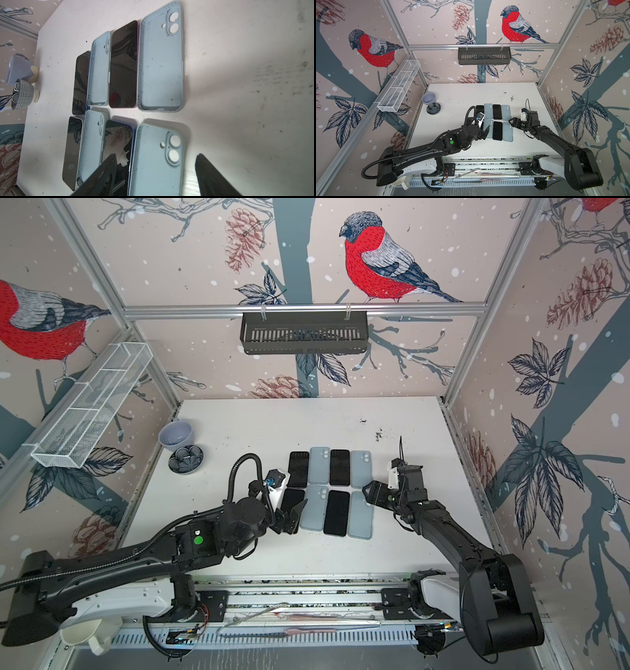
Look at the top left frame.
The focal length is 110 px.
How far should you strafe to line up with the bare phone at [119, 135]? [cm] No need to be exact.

6 centimetres left

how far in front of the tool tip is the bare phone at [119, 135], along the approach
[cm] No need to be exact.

8 centimetres

